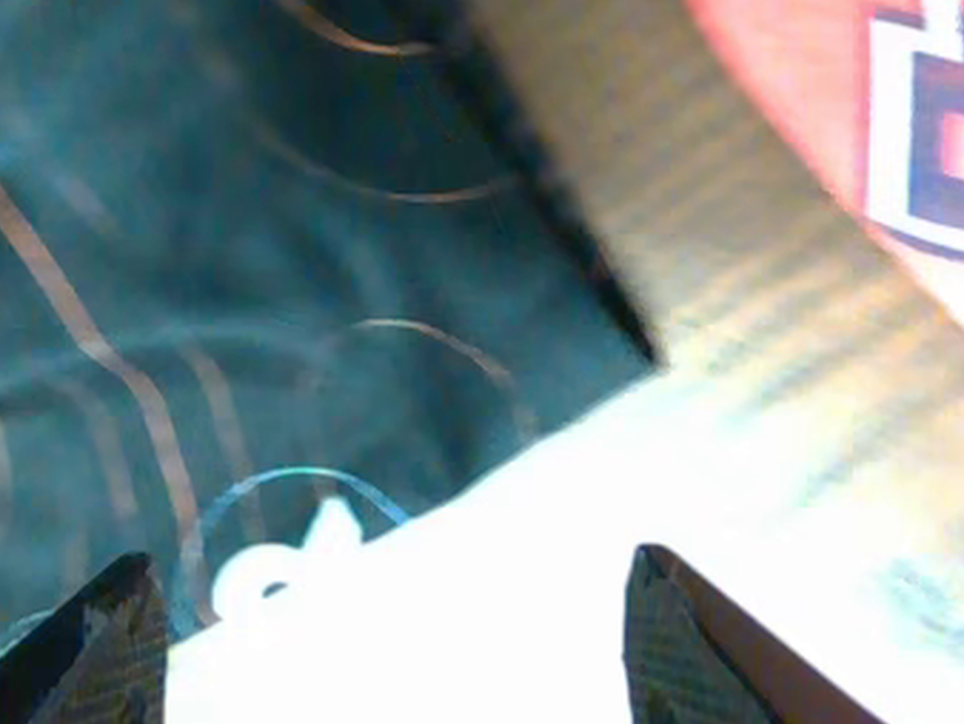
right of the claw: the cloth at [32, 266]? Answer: Nope.
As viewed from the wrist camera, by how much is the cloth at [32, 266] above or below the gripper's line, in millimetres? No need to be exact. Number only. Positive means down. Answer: -9
